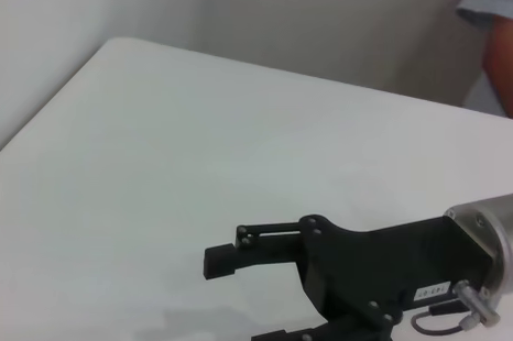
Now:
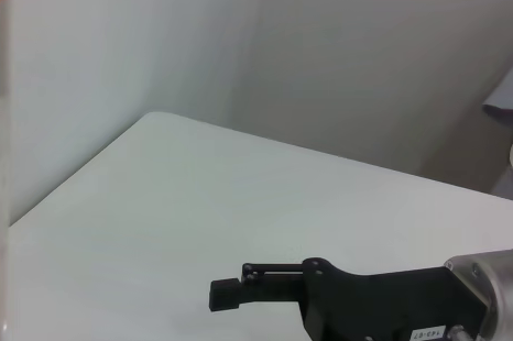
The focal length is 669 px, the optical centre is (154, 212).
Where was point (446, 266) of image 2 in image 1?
[448, 215]
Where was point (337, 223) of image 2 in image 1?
[322, 155]
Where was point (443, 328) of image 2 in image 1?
[447, 284]
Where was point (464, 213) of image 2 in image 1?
[448, 134]
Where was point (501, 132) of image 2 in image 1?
[476, 35]
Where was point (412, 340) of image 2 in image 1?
[416, 298]
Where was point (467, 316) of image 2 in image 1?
[473, 271]
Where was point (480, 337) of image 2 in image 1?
[484, 288]
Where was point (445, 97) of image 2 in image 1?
[419, 1]
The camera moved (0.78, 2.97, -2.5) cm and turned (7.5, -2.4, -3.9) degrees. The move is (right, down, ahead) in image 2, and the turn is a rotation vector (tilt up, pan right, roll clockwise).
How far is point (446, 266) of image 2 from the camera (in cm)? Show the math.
Same point in image 1: (448, 215)
Lens distortion: small
Corrected for the turn = (448, 215) rotated by (-7.5, 2.4, 3.9) degrees = (482, 326)
Parallax in y = 326 - 266 = 60 px
Pixels from centre = 326 - 212 = 114 px
Depth = (focal length * move down - pixels from centre * move ahead) / parallax = (669 * 2.97 - 114 * (-2.5)) / 60 = (1986.93 - (-285)) / 60 = 2271.93 / 60 = 37.9 cm
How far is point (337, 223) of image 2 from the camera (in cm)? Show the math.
Same point in image 1: (322, 155)
Lens distortion: small
Corrected for the turn = (322, 155) rotated by (-7.5, 2.4, 3.9) degrees = (352, 255)
Parallax in y = 255 - 223 = 32 px
Pixels from centre = 255 - 212 = 43 px
Depth = (focal length * move down - pixels from centre * move ahead) / parallax = (669 * 2.97 - 43 * (-2.5)) / 32 = (1986.93 - (-107.5)) / 32 = 2094.43 / 32 = 65.5 cm
